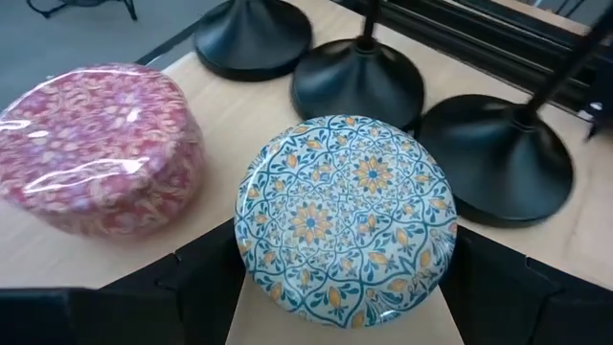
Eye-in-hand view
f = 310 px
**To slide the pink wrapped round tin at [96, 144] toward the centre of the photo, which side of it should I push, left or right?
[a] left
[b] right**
a

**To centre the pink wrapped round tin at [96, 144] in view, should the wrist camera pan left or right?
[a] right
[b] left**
b

